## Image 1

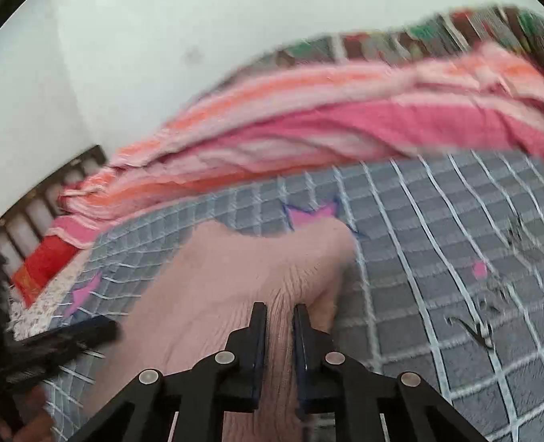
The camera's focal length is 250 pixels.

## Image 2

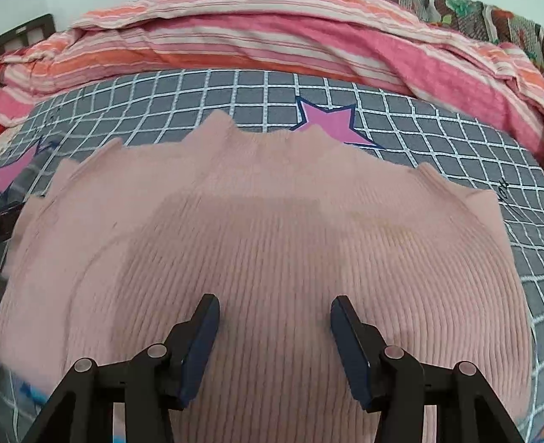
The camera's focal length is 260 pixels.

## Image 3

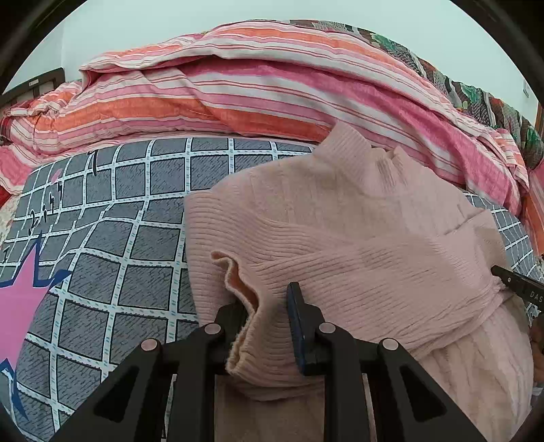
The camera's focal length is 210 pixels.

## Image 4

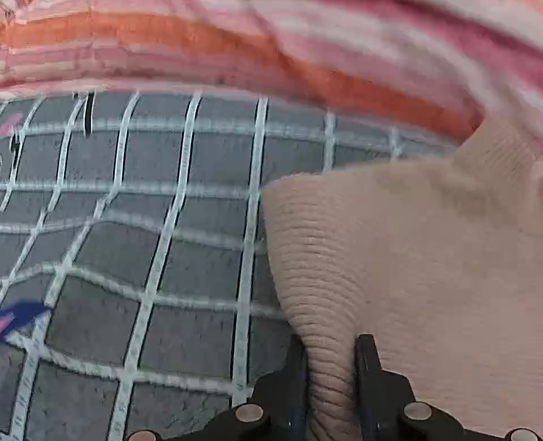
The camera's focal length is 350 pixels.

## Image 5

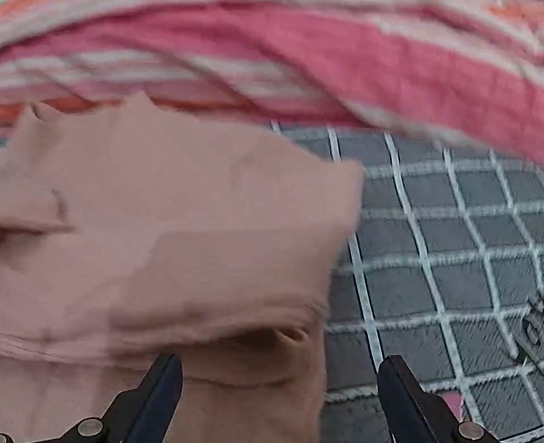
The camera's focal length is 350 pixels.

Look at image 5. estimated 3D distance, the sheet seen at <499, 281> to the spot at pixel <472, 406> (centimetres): 8.8
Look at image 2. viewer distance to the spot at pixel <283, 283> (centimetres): 13.2
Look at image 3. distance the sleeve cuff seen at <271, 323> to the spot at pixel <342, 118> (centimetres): 25.6
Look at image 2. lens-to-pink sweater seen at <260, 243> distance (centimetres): 15.0
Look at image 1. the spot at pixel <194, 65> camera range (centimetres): 68.4
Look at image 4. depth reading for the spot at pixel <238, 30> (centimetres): 25.9
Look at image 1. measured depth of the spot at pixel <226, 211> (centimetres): 39.8
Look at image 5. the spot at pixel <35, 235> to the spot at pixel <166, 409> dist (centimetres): 17.1
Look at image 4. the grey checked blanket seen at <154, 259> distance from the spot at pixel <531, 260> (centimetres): 20.9
